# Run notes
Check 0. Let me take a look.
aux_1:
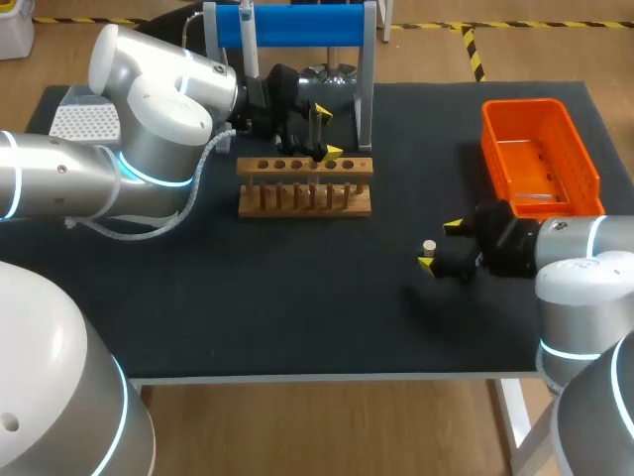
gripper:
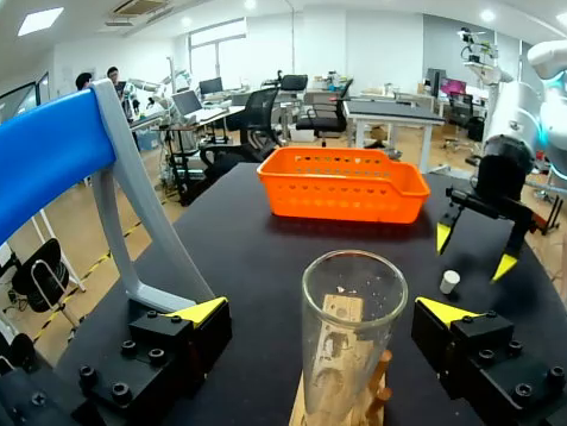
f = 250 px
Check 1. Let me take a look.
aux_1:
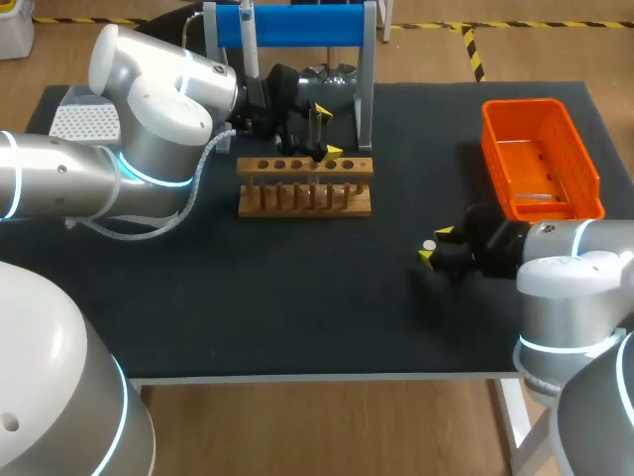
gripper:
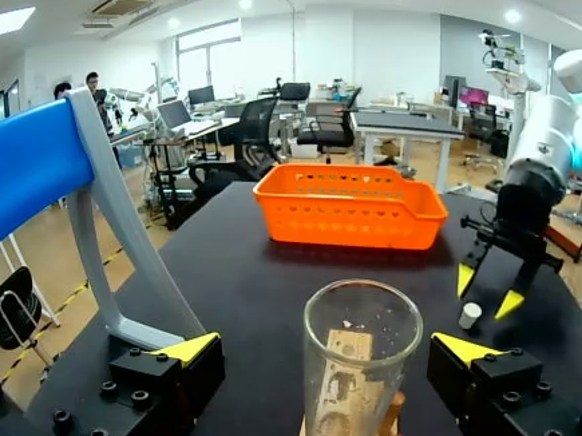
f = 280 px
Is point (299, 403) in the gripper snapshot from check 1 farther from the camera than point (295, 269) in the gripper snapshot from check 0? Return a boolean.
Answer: false
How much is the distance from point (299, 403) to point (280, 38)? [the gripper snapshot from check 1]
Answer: 560.7 centimeters
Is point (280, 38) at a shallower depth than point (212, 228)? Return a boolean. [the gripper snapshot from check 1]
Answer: false
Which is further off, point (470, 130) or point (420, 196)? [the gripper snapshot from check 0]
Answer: point (470, 130)
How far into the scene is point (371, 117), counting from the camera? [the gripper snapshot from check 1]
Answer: 187.9 centimeters
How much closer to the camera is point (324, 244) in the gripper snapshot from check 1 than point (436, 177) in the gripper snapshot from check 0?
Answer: 11.3 centimeters
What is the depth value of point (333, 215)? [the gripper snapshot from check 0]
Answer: 43.2 centimeters
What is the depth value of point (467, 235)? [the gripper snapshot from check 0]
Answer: 35.5 centimeters
